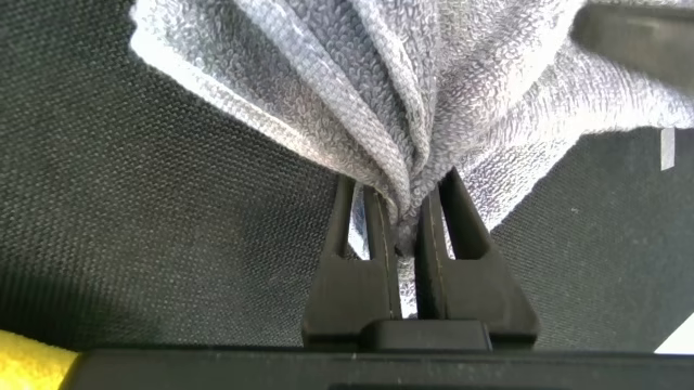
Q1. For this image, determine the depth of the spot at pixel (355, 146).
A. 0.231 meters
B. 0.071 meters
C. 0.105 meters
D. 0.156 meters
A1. C.

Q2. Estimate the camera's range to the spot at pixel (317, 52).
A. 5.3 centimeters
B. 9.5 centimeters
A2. B.

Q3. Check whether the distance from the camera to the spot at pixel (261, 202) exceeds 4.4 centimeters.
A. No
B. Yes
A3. B.

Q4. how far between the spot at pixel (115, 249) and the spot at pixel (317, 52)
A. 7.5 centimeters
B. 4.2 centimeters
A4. A.

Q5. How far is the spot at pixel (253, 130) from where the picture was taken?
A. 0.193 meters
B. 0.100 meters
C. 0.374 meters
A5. B.

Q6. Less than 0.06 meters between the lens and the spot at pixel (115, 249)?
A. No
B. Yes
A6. A.

